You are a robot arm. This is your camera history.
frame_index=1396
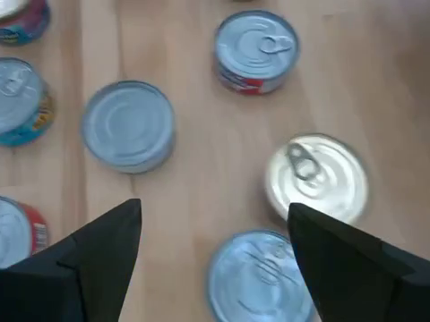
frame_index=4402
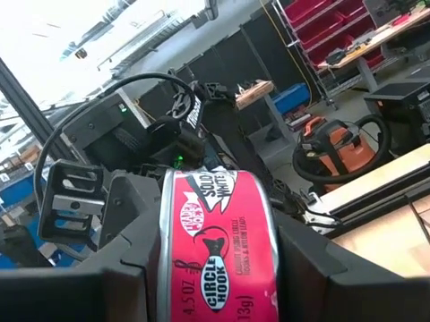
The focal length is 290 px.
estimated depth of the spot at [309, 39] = 378.1 centimeters
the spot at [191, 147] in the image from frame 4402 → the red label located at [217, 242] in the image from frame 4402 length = 25.9 centimeters
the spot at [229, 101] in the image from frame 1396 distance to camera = 30.9 centimeters
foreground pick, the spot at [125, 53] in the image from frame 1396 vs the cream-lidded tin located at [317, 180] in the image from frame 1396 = The cream-lidded tin located at [317, 180] in the image from frame 1396
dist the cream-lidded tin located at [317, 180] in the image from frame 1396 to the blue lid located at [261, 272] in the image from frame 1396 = 8.7 centimeters
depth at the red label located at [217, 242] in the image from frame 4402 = 8.0 centimeters
